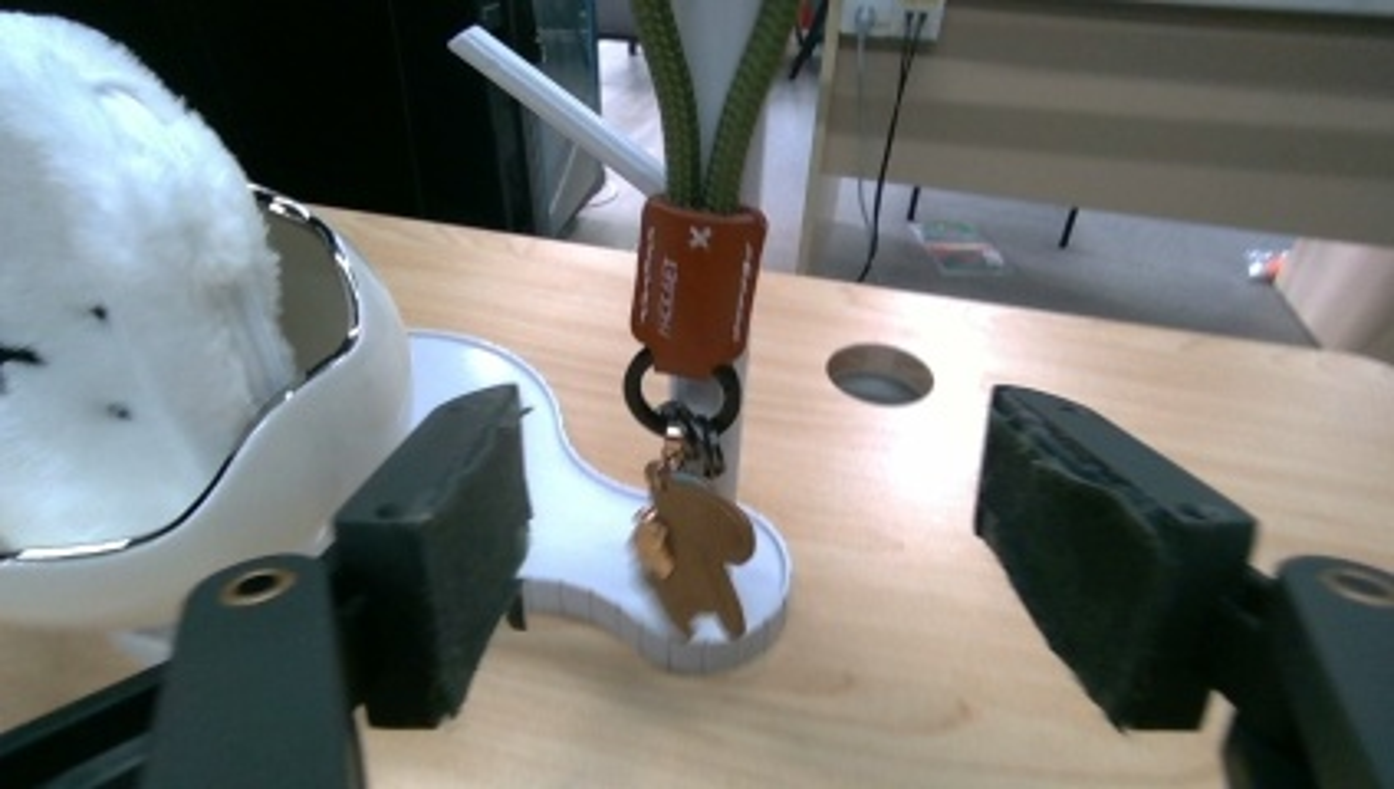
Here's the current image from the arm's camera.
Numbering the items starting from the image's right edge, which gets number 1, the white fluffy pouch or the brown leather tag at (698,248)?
the brown leather tag
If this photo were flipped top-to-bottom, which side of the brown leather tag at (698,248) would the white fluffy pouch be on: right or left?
left
